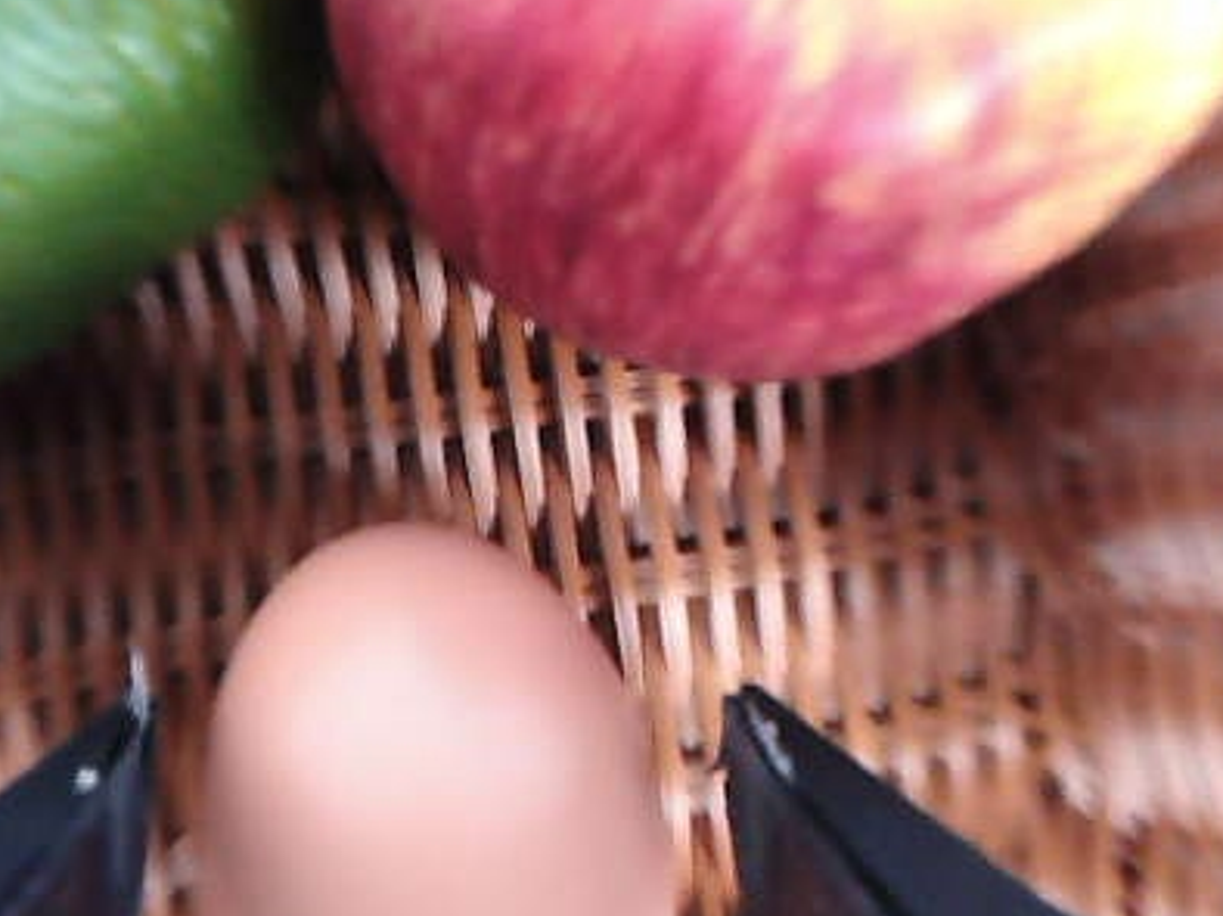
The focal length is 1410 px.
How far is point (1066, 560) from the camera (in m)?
0.145
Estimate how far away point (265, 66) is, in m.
0.123
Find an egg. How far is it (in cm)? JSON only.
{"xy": [439, 908], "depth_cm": 11.7}
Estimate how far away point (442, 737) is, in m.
0.118
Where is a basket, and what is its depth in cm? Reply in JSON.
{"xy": [1075, 560], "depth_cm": 14.4}
